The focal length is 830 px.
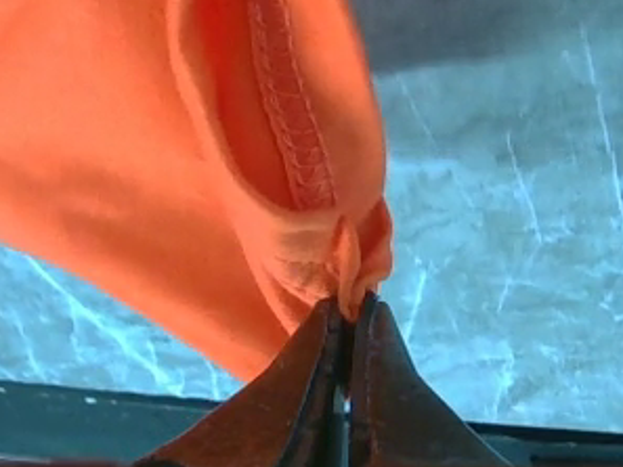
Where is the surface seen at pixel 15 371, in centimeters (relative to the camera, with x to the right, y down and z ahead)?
(-13.3, 6.2, 38.6)

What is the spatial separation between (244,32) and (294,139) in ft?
0.07

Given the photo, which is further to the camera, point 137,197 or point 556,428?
point 556,428

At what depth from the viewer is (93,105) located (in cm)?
22.3

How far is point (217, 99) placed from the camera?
0.16 meters

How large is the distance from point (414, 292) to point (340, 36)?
0.12 metres

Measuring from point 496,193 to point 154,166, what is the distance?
0.09 meters

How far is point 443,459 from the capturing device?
0.08 meters

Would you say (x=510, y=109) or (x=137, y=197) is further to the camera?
(x=137, y=197)

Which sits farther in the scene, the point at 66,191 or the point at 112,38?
the point at 66,191

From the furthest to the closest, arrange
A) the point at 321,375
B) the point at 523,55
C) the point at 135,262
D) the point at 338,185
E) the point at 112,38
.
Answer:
1. the point at 135,262
2. the point at 112,38
3. the point at 523,55
4. the point at 338,185
5. the point at 321,375

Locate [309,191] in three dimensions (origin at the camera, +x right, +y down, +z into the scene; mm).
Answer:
(0, -8, 153)

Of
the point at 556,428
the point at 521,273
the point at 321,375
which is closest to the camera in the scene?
the point at 321,375

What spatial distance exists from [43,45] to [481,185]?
116 mm

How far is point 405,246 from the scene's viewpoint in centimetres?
23.5

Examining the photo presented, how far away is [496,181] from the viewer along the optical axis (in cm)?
20.5

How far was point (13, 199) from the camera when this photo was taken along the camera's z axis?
0.826 ft

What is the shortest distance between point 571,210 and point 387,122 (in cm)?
5.2

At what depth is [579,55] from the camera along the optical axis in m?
0.17

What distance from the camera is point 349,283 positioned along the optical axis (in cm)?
14.8

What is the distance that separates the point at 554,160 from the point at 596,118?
0.055 feet

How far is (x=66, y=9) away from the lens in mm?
200

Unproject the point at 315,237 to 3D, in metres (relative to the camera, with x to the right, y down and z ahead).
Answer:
(0.001, 0.001, 0.153)
